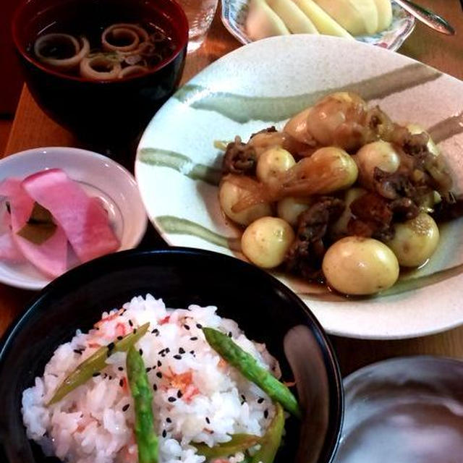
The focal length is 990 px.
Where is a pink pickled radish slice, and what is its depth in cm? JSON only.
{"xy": [74, 213], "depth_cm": 48.8}
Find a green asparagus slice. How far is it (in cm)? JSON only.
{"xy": [142, 408], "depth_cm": 37.3}
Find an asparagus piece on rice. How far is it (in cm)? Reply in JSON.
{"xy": [96, 363], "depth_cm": 38.9}
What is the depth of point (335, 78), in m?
0.548
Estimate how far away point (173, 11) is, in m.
0.515
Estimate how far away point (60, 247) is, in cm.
47.7
